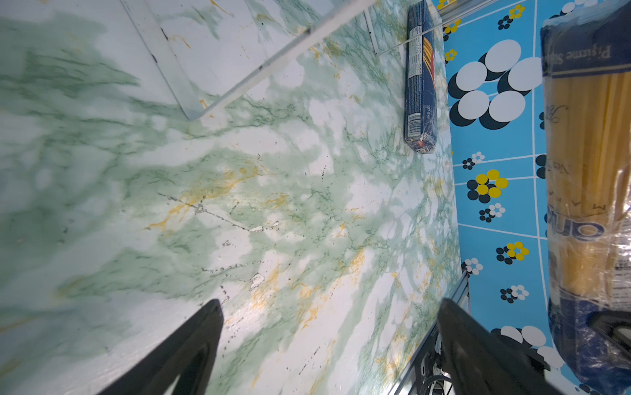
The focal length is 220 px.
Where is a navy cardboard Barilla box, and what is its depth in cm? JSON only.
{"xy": [419, 121], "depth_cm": 37.1}
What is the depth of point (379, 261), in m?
0.300
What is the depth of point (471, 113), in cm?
65.6
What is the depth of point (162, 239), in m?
0.126
